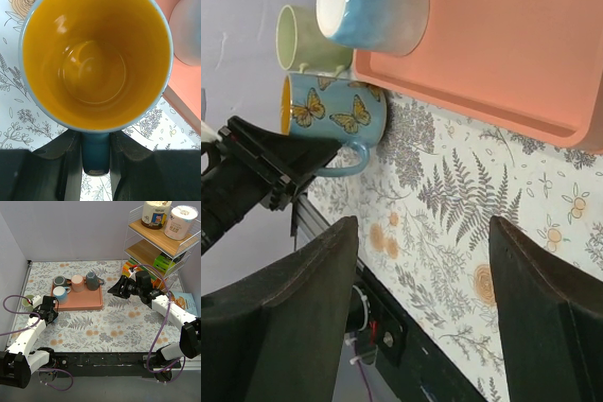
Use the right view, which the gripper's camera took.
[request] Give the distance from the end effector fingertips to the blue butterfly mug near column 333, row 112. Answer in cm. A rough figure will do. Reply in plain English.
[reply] The blue butterfly mug near column 333, row 112 sits 35 cm from the gripper's fingertips.
